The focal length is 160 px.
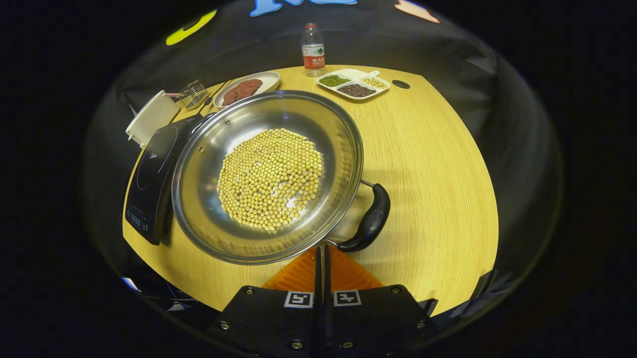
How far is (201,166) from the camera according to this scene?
221 mm

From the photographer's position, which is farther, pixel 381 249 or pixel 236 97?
pixel 236 97

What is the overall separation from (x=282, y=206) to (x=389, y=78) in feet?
1.628

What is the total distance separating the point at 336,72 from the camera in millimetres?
353

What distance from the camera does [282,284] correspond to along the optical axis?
8.1 centimetres

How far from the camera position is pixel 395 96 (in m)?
0.307

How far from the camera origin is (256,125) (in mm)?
252

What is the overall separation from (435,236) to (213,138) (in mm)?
401

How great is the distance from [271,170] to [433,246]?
0.871 feet

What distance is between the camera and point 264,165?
0.754ft

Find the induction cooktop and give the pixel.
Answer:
[152,169]

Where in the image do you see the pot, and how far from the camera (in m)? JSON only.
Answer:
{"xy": [268, 177], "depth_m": 0.221}

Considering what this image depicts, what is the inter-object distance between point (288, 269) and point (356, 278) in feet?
0.159

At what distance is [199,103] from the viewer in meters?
0.379

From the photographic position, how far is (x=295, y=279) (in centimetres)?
8.8

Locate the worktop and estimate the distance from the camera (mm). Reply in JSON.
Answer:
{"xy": [432, 164], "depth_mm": 220}

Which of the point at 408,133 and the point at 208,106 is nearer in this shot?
the point at 408,133

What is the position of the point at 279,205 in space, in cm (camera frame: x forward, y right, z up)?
(20.3, -5.2, -3.3)

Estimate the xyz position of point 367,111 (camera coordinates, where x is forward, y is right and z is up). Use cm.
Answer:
(28.6, 9.8, 16.5)

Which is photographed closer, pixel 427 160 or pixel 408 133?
pixel 427 160
